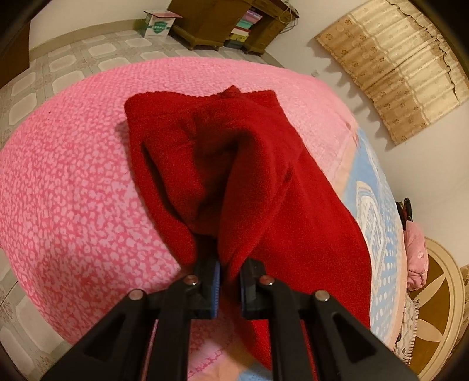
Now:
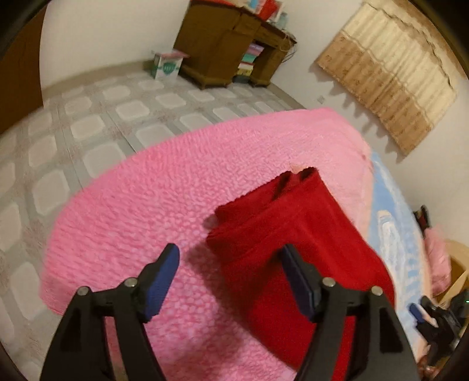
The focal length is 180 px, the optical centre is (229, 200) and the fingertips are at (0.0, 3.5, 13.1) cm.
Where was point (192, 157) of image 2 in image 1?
[133, 77]
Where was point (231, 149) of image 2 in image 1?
[178, 73]
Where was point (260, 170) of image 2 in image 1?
[204, 90]
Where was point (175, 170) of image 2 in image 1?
[111, 86]
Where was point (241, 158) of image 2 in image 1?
[186, 80]
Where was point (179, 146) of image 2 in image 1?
[125, 70]
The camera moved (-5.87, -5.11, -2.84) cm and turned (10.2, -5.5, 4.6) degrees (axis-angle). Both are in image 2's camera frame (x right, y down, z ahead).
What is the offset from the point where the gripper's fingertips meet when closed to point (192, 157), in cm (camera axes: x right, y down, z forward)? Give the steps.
Match in image 1: (133, 77)
Lens distortion: too large to triangulate
Depth: about 20.4 cm
Right of the camera: about -4.3 cm
Down from the camera: about -5.0 cm
From the fingertips = (right, down, depth) - fingertips = (-4.3, -5.0, 20.4) - (0.0, 3.5, 13.1) = (-4.3, -8.5, 7.3) cm
Between the fingers? no
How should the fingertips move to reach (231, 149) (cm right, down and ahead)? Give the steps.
Match in image 1: (178, 73)
Lens distortion: too large to triangulate
Depth: about 23.7 cm
Right of the camera: about 0.3 cm
Down from the camera: about -6.9 cm
From the fingertips = (right, down, depth) - fingertips = (0.3, -6.9, 23.7) - (0.0, 3.5, 13.1) = (0.3, -10.4, 10.6) cm
Between the fingers? no
